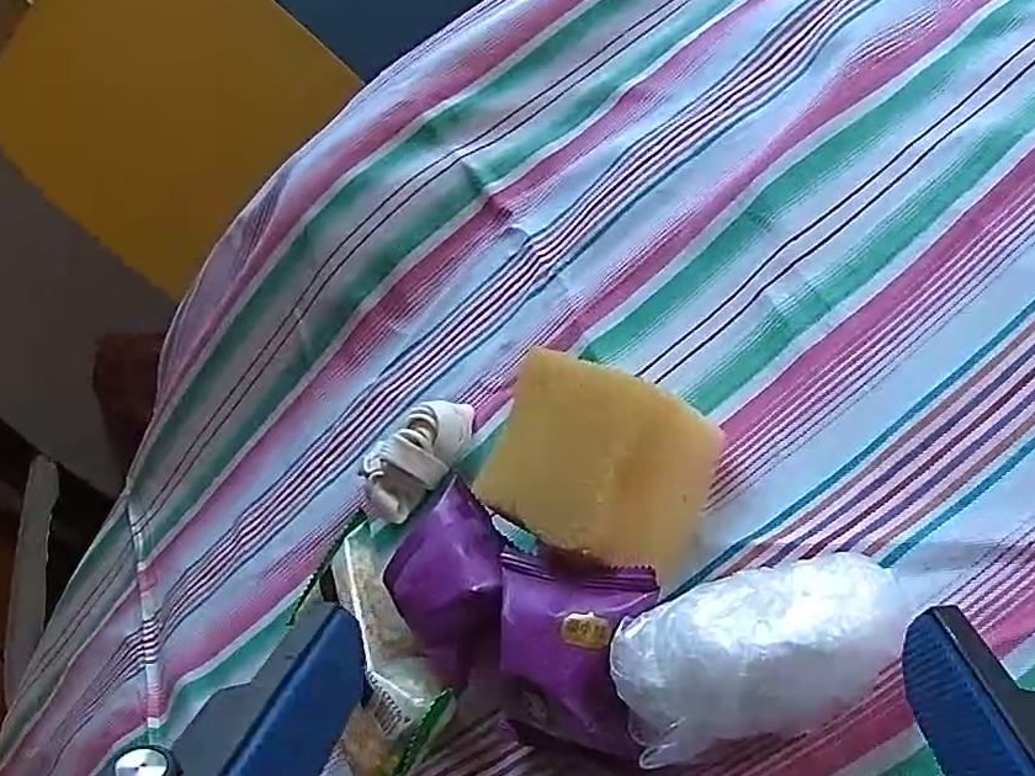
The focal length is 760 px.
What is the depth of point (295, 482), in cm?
36.0
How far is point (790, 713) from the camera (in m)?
0.163
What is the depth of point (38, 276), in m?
0.776
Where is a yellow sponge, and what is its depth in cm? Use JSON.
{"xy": [599, 462], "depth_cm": 21.1}
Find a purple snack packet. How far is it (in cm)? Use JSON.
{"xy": [441, 579], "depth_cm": 23.3}
